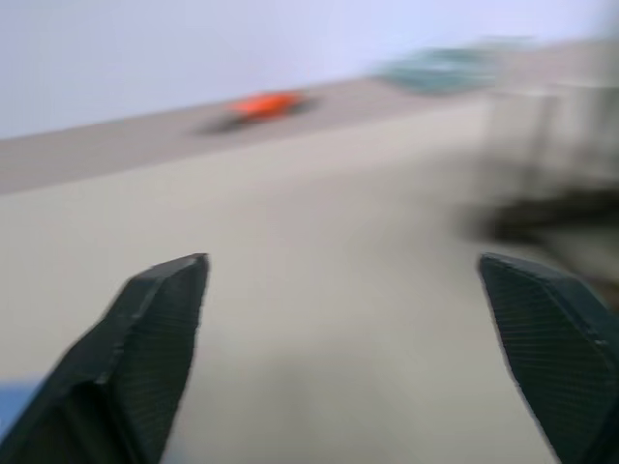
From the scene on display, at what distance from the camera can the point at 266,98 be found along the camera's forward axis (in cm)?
52.5

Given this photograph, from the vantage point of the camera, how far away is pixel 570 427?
0.067 meters

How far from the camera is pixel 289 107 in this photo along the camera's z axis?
529mm

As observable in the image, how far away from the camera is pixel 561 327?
0.069 meters

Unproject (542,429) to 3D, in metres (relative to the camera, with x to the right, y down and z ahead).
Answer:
(0.046, 0.039, 0.074)

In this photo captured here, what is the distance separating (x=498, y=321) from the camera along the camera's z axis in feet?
0.304

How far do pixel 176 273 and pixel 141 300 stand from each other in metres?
0.013

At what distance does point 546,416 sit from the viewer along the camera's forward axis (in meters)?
0.073

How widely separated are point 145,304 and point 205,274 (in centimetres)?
3.3

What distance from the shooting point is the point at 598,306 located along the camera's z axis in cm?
6.7

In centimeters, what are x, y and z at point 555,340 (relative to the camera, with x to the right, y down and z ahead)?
(4.6, 2.0, 7.0)

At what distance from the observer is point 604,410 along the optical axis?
60mm

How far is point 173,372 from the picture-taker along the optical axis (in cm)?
7.4

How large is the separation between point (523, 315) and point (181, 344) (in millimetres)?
73

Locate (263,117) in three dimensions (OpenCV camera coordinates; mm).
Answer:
(-62, -158, 517)
